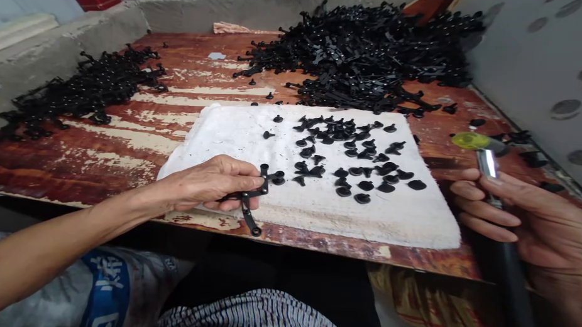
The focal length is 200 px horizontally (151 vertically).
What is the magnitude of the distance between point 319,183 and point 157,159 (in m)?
0.248

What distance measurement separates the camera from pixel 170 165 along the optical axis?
0.834 feet

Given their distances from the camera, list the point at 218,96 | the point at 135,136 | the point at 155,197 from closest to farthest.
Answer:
the point at 155,197 < the point at 135,136 < the point at 218,96

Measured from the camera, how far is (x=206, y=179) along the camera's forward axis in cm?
17.0

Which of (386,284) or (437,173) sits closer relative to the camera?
(437,173)

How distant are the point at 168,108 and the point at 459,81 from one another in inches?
24.22

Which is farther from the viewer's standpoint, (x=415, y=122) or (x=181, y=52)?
(x=181, y=52)

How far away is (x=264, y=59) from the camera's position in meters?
0.470

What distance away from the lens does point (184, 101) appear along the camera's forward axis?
363 millimetres

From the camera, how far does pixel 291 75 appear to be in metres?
0.462

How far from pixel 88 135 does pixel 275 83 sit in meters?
0.413

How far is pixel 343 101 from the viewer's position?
378mm

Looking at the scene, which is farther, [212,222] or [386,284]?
[386,284]

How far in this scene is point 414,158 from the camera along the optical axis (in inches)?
12.67

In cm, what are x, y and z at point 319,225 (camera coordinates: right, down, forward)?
(2.8, 9.4, 25.5)

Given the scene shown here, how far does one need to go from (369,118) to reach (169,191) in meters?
0.334

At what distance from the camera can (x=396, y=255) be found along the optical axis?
26.0cm

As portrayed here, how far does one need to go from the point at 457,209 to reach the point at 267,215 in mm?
215

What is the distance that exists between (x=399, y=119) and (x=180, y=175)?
1.162ft

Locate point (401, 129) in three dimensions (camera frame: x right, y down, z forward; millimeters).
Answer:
(164, -72, 355)

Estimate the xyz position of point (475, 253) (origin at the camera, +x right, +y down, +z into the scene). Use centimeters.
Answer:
(18.6, 12.3, 28.4)

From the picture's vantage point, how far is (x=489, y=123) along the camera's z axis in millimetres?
425

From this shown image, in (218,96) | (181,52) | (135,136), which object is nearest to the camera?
(135,136)
